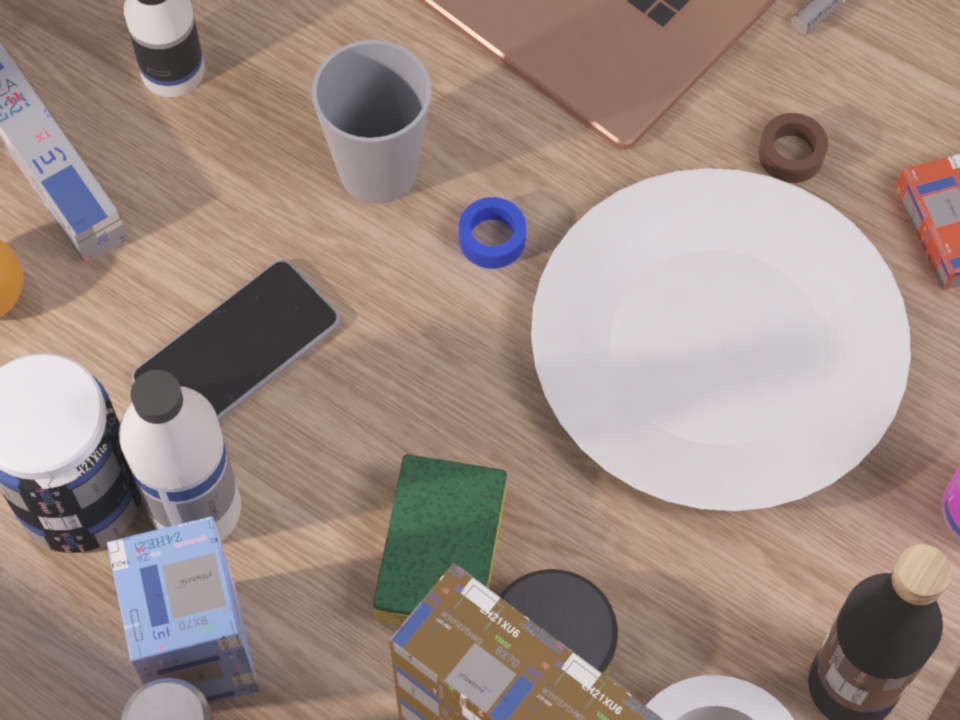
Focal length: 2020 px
nearer the camera, the box at x=183, y=609 or the plate at x=721, y=339	The box.
measured depth of the spot at pixel x=884, y=482	1.4 m.
viewer distance to the bottle at x=178, y=454	1.2 m.
